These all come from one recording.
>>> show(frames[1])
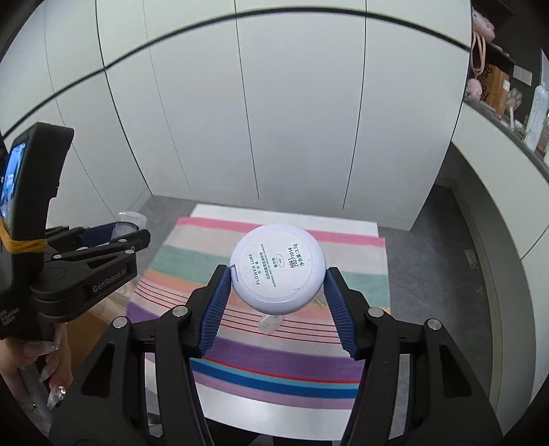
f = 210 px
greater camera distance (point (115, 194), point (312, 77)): point (115, 194)
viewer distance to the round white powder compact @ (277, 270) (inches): 4.4
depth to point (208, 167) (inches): 43.5
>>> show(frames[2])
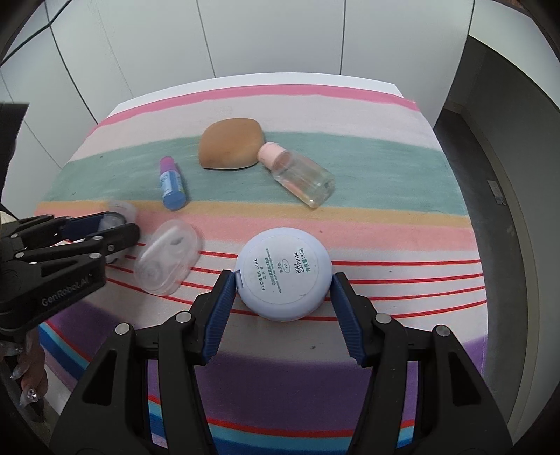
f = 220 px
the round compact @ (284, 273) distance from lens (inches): 4.7
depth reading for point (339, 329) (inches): 4.4
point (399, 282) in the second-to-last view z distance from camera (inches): 33.8
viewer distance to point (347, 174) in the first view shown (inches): 36.3
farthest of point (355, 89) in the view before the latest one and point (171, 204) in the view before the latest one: point (171, 204) in the view before the latest one
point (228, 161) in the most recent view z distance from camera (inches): 6.8
